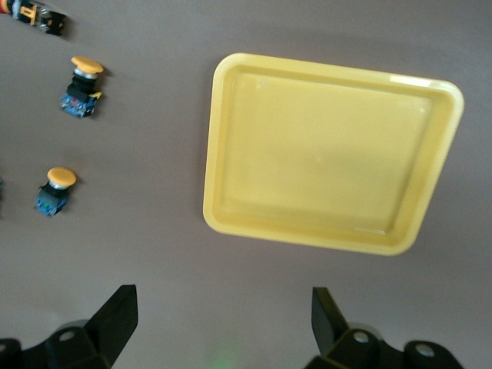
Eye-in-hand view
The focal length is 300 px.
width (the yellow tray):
33 centimeters
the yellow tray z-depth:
45 centimeters
